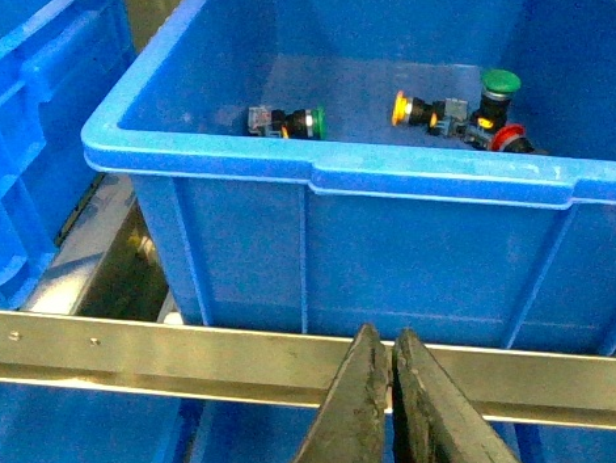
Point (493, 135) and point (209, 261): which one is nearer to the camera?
point (209, 261)
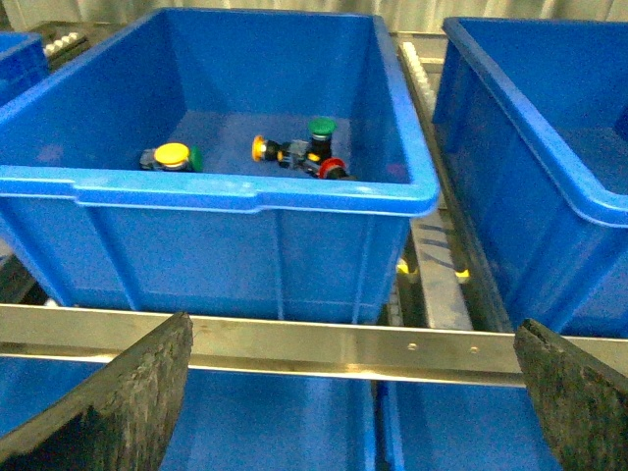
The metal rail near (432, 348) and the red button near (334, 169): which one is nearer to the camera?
the metal rail
